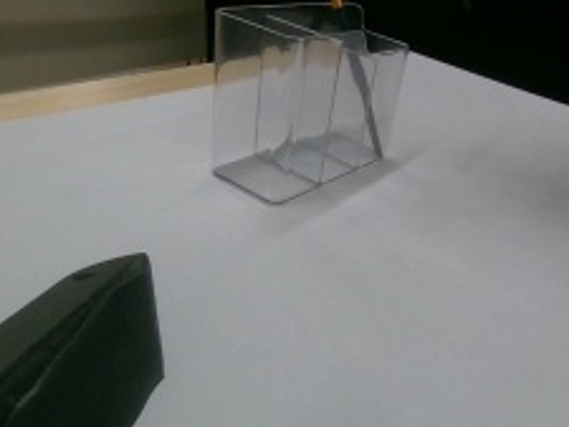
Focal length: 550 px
Please identify which of pixel (208, 420) and pixel (241, 16) is nearest the camera. Answer: pixel (208, 420)
I'd like the distance from the camera to pixel (13, 21). Give it in cm. Digits only. Answer: 149.1
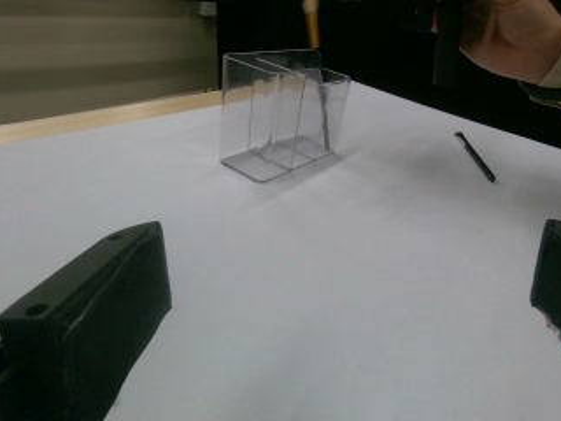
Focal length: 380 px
Please identify which of pixel (58, 216) and pixel (120, 60) is nearest the camera. Answer: pixel (58, 216)
I'd like the distance from the camera to pixel (391, 362). Give it in cm. Digits only. Answer: 20.5
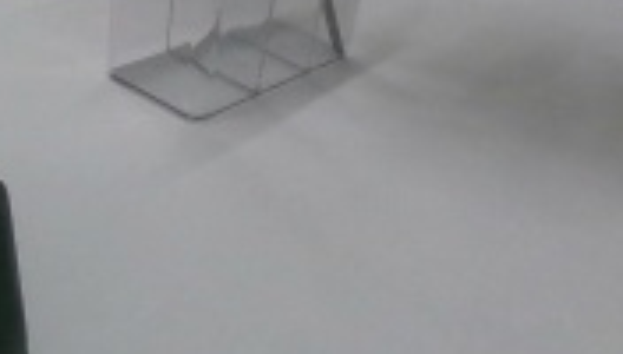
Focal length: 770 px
Please identify which of pixel (299, 260) and pixel (483, 161) is nearest the camera. Answer: pixel (299, 260)
I'd like the distance from the camera to pixel (249, 107). Give it in cm. Digits only. Answer: 35.6
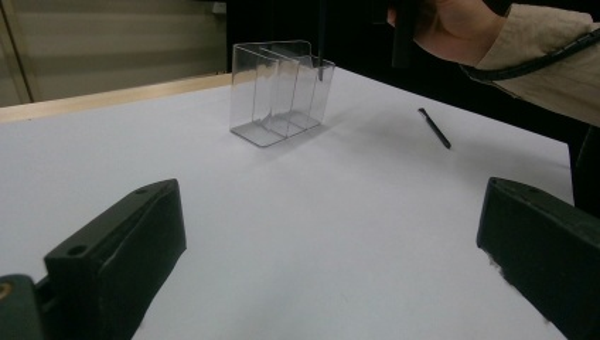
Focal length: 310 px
Please identify which of pixel (147, 91) and pixel (361, 184) is nearest the camera. Answer: pixel (361, 184)
I'd like the distance from the camera to pixel (239, 237). Give it in cm. Digits only. Answer: 23.3
